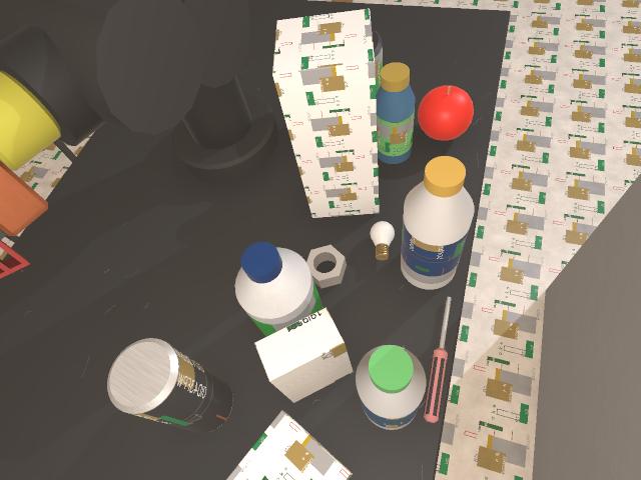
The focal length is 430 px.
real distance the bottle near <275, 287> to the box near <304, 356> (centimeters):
5.8
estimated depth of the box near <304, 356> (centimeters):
32.8
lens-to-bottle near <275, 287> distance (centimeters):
33.8
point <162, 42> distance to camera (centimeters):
32.3
